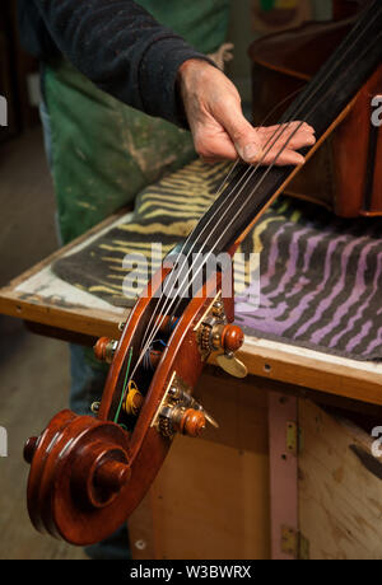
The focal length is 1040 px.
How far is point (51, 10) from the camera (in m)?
1.76
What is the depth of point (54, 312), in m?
1.73
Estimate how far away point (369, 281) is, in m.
1.71
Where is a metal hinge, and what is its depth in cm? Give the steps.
Pixel: (294, 439)
Endpoints: (292, 422), (296, 455)
Span in pixels = √((296 − 292)² + (455 − 422)²) = 33 px
Real span ≈ 5.5 cm
Depth = focal length × real span ÷ span in pixels = 1040 × 5.5 ÷ 33 = 173.3 cm
